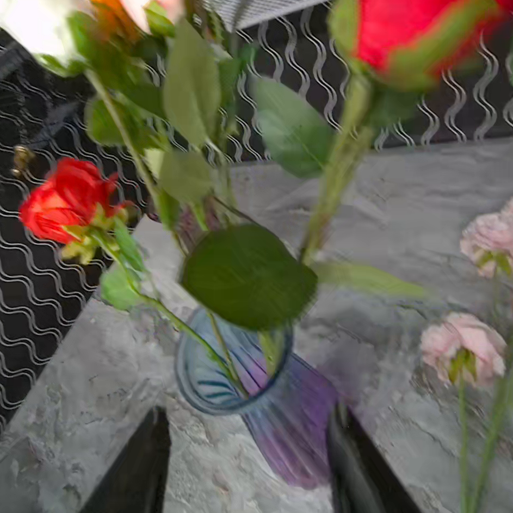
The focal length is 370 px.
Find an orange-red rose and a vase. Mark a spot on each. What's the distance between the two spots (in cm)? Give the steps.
Orange-red rose: pixel (61, 204), depth ≈ 28.1 cm
Vase: pixel (285, 406), depth ≈ 31.0 cm
Gap across the image ≈ 23.7 cm
Depth gap = 31.0 - 28.1 = 2.9 cm
Distance = √(gap across the image² + depth gap²) = √(23.7² + 2.9²) = 23.9 cm
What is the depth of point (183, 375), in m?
0.291
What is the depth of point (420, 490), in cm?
35.6
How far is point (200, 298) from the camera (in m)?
0.114
